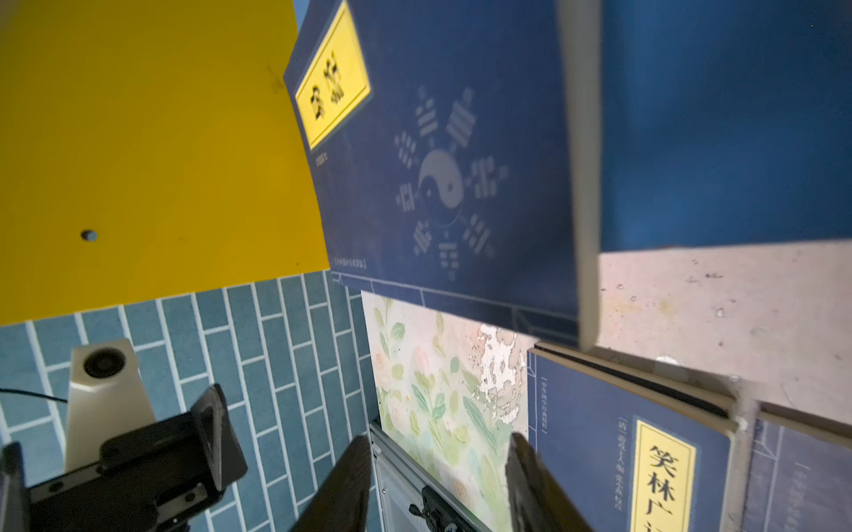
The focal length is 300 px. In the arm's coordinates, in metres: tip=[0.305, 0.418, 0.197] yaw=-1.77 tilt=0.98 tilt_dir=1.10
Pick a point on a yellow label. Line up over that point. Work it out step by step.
Yellow label: pixel (664, 464)
Going straight down, the gripper lands at: (656, 319)
Error right in the image ≈ 0.023 m
Error up in the image ≈ -0.078 m
Image right, in the arm's axes = (cos(yaw), sin(yaw)) = (cos(-1.77), sin(-1.77)) = (-0.198, -0.980)
Image up, in the arm's axes = (-sin(yaw), cos(yaw)) = (0.980, -0.198)
Move = error right × image right + error up × image up = 0.023 × (-0.198, -0.980) + (-0.078) × (0.980, -0.198) = (-0.081, -0.007) m
Goal = tip + move = (0.305, 0.418) + (-0.081, -0.007) = (0.224, 0.411) m
Length of the move = √((-0.081)² + (-0.007)²) = 0.081 m
Lined up already (within 0.02 m)? 0.081 ≥ 0.02, so no
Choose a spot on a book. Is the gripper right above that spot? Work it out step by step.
Book: pixel (634, 451)
Going straight down, the gripper lands at: (656, 319)
Error right in the image ≈ 0.006 m (measured parallel to the ground, though from here the point appears left of the landing spot)
Error up in the image ≈ -0.081 m
Image right, in the arm's axes = (cos(yaw), sin(yaw)) = (cos(-1.77), sin(-1.77)) = (-0.198, -0.980)
Image up, in the arm's axes = (-sin(yaw), cos(yaw)) = (0.980, -0.198)
Move = error right × image right + error up × image up = 0.006 × (-0.198, -0.980) + (-0.081) × (0.980, -0.198) = (-0.081, 0.010) m
Goal = tip + move = (0.305, 0.418) + (-0.081, 0.010) = (0.224, 0.428) m
Length of the move = √((-0.081)² + 0.010²) = 0.082 m
Lined up (within 0.02 m)? 0.082 ≥ 0.02, so no
